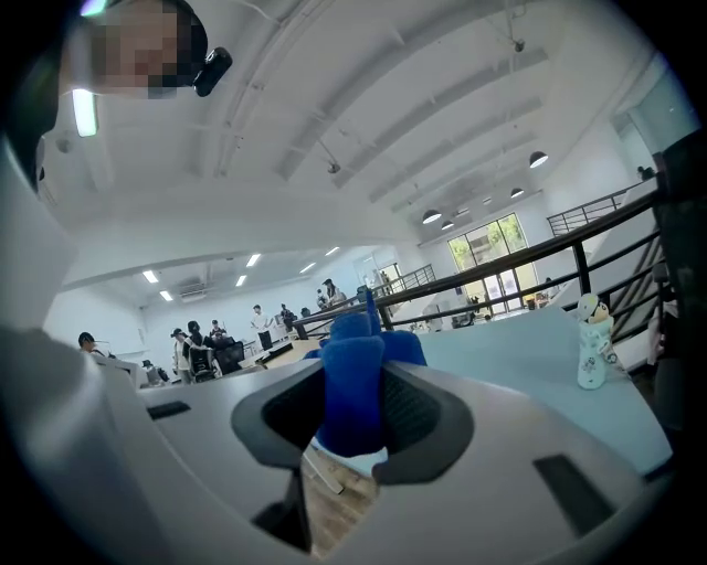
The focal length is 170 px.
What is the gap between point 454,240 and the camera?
635.4 cm

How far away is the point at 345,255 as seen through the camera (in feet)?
21.356

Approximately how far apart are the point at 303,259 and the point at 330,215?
3.103 metres

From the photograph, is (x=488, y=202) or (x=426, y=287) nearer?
(x=426, y=287)

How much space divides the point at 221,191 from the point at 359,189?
3.607 m

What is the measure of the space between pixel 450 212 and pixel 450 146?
3.149 m

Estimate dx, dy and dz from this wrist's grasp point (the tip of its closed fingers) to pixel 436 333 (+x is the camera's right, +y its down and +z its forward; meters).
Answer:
(0.507, 0.307, 0.781)

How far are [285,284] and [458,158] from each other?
7196 mm

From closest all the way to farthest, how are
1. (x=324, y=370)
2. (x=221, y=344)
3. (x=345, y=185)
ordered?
(x=324, y=370)
(x=221, y=344)
(x=345, y=185)

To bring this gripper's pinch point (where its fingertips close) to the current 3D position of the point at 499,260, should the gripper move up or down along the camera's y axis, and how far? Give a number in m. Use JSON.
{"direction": "up", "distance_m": 0.130}

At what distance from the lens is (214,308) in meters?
4.325

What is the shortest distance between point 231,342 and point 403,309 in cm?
461.7

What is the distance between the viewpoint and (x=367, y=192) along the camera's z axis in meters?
4.837

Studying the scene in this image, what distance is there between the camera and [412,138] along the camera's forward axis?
3.006 meters

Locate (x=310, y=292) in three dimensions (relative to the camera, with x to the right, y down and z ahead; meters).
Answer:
(-1.704, 0.775, 6.461)

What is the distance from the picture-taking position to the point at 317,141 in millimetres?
2256

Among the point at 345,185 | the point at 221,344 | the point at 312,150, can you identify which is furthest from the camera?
the point at 345,185

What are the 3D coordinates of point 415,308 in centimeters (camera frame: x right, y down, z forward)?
(214.7, 119.1, 535.8)

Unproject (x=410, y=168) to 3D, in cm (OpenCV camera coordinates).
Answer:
(164.9, -305.1, 412.5)

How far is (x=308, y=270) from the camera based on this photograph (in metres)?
6.458

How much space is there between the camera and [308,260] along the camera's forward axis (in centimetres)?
639.9

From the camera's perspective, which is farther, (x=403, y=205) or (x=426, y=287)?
(x=403, y=205)

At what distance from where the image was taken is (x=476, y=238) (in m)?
5.826

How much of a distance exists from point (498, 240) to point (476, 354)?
23.915 feet

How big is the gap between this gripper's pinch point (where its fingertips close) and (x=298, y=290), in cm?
651.7

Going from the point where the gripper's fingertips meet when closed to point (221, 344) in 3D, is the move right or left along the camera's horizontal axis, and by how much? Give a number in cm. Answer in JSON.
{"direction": "left", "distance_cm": 201.6}

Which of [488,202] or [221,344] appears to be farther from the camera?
[488,202]
